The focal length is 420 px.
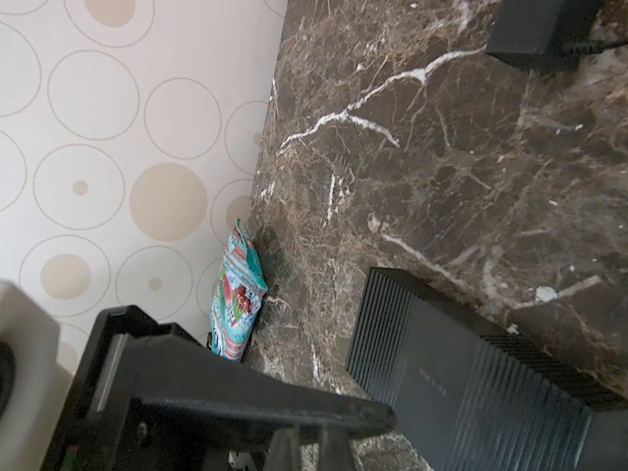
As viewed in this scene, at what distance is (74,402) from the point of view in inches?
5.28

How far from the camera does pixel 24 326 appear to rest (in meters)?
0.097

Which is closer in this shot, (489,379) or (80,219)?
(489,379)

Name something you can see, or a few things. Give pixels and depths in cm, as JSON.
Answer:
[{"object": "crinkled printed packet", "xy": [238, 306], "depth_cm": 47.3}, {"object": "switch", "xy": [479, 424], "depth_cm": 18.1}]

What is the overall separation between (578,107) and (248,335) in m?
0.388

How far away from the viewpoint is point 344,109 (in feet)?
1.216

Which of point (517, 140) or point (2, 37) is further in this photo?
point (2, 37)

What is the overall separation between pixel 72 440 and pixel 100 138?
492 mm

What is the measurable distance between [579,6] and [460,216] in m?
0.107

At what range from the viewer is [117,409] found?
0.427 feet

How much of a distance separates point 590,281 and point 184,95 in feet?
1.747

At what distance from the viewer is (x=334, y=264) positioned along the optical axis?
353 mm

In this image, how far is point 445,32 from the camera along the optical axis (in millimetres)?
266

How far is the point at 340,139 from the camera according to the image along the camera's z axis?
37.0 cm

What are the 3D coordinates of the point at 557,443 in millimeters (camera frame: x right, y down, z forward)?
(85, 67, 152)

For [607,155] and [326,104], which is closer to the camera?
[607,155]

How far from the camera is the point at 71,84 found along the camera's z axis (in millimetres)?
515

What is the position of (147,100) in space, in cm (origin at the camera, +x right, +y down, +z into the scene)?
(-22.1, -17.0, 55.5)
